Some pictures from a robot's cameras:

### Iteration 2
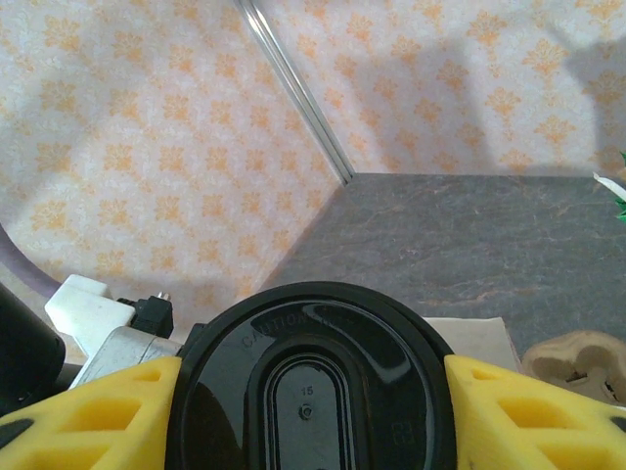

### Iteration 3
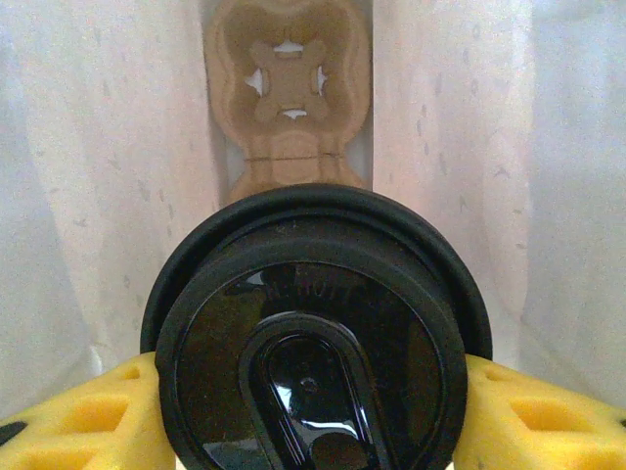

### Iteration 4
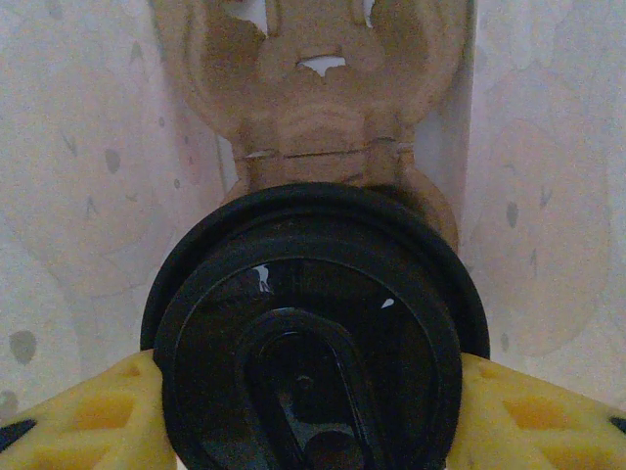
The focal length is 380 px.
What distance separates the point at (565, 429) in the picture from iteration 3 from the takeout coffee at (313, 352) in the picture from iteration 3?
4.7 cm or so.

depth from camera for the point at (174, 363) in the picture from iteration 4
Roughly 8.1 cm from the viewpoint.

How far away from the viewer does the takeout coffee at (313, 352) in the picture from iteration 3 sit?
It's 7.9 cm away.

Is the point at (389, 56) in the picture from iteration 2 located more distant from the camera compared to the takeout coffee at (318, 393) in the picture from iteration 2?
Yep

